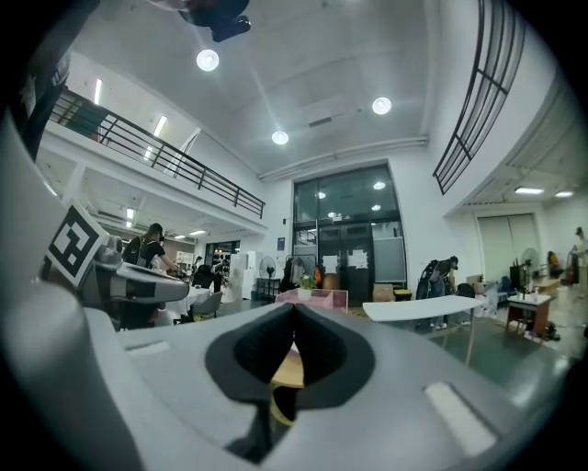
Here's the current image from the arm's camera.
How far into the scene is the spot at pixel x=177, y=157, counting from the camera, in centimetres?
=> 277.8 centimetres.
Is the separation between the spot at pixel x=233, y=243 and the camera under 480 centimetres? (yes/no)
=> No.
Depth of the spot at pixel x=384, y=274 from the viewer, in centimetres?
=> 339.5 centimetres.
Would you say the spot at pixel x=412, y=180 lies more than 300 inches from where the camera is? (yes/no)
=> No.
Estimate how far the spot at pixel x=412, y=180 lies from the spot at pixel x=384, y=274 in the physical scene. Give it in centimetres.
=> 284.5 centimetres.
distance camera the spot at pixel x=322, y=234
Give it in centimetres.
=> 444.4 centimetres.
